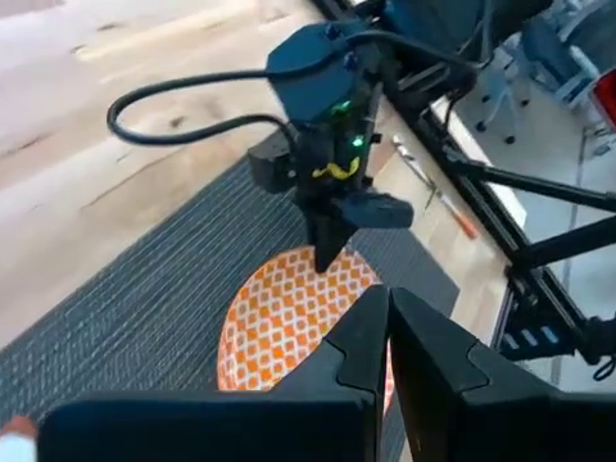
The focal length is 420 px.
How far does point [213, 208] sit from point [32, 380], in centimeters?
20.7
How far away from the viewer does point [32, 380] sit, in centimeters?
30.8
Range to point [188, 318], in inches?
15.0
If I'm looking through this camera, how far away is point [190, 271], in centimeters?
39.9
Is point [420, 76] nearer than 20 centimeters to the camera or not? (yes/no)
no
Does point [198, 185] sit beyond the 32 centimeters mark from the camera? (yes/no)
yes
